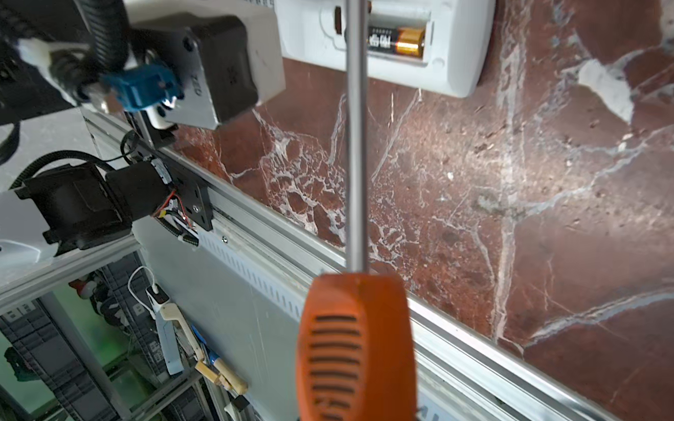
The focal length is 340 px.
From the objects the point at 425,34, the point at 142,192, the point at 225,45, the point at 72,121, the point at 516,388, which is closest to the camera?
the point at 225,45

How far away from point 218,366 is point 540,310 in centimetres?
64.4

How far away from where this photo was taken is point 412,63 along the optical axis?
0.166 meters

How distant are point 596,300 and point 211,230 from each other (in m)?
0.418

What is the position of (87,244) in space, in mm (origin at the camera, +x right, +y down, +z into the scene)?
(-283, 38, 409)

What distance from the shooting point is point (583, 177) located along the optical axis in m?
0.149

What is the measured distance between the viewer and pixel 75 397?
6.758 ft

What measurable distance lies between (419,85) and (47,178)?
0.402 m

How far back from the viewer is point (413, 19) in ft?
0.515

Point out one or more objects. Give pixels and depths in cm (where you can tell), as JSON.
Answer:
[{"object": "orange-handled screwdriver", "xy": [355, 376]}, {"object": "batteries", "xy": [396, 39], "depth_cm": 16.6}, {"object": "remote", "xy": [455, 26], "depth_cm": 14.8}]

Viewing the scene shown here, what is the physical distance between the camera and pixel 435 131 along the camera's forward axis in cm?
19.1

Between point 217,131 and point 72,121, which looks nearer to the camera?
point 217,131

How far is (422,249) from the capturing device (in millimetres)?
229

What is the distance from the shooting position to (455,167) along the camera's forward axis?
190 mm

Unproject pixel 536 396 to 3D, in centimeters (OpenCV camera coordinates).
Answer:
(12.9, 11.3, 20.9)

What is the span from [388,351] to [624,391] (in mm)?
192

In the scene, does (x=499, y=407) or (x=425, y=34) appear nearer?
(x=425, y=34)

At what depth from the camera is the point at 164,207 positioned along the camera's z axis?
48.1 centimetres
